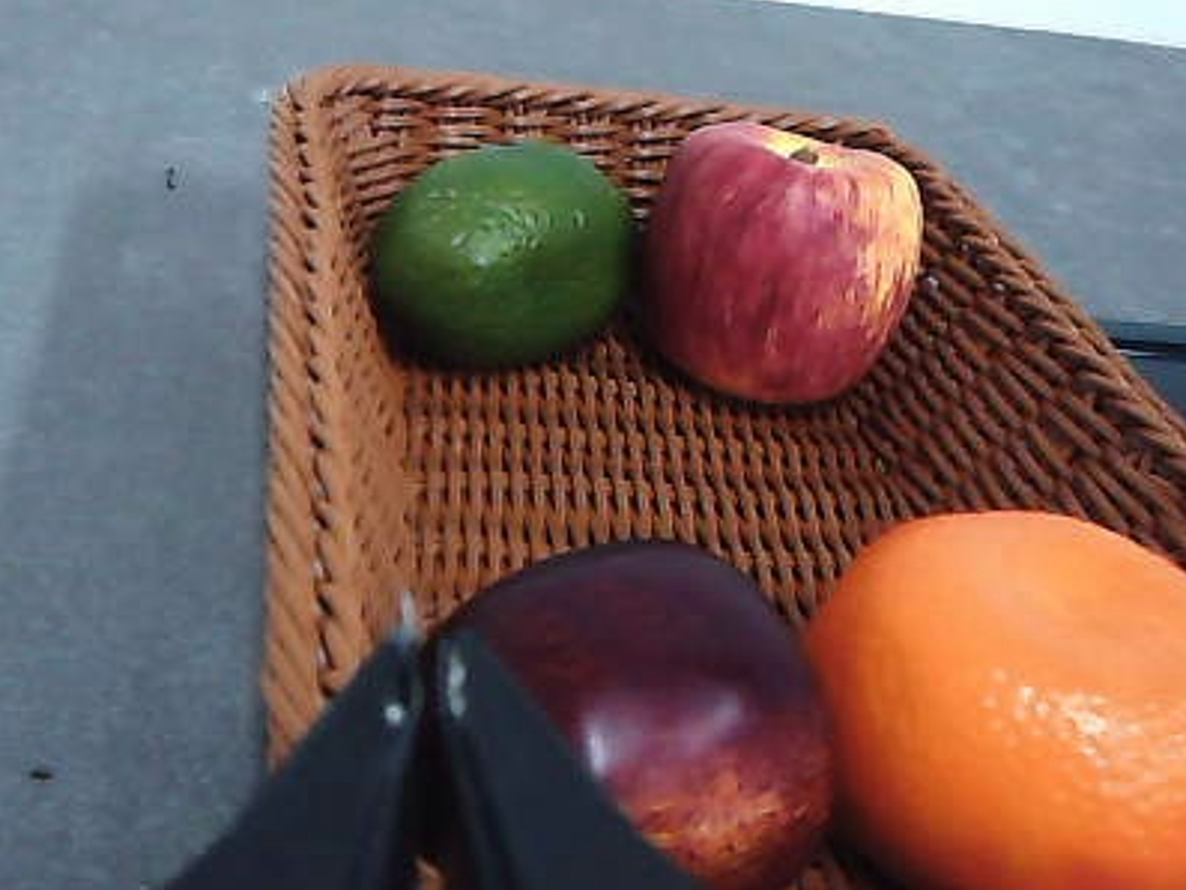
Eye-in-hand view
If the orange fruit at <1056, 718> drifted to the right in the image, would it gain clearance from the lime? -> yes
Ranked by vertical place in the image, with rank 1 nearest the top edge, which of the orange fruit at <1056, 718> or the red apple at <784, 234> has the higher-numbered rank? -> the orange fruit
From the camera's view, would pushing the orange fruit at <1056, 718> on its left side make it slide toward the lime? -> no
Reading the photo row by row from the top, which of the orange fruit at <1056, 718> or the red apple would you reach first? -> the red apple
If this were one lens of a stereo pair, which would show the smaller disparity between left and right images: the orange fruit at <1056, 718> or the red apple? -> the red apple
